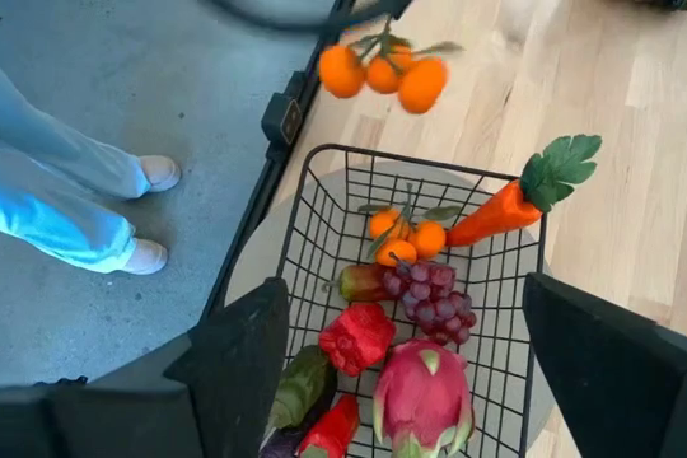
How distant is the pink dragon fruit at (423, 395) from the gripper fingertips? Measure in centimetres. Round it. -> 27
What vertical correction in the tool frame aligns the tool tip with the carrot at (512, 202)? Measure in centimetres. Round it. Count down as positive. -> 5
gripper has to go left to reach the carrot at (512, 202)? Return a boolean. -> False
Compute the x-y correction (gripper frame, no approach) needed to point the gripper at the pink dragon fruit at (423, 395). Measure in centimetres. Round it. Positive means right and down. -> (4, 20)
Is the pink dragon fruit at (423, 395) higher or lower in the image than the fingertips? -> Lower
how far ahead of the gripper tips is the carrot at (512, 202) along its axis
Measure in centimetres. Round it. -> 24
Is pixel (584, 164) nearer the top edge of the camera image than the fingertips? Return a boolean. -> True
